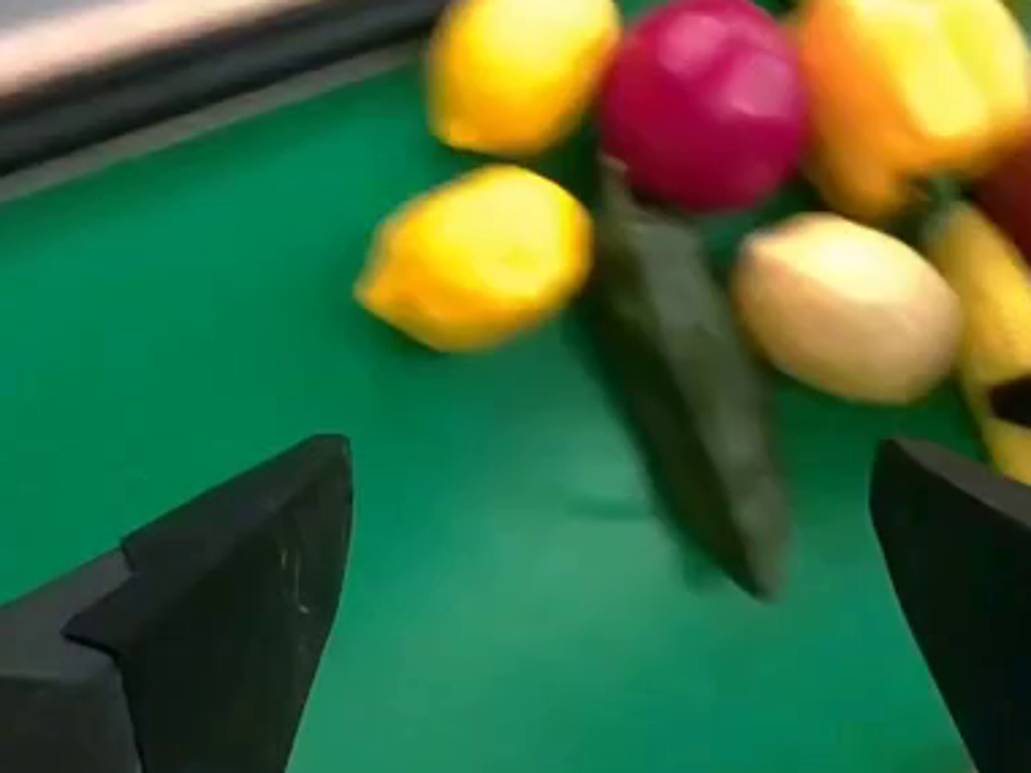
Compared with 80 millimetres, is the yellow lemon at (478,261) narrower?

Yes

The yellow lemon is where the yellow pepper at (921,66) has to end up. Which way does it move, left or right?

left

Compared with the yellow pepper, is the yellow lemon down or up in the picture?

down

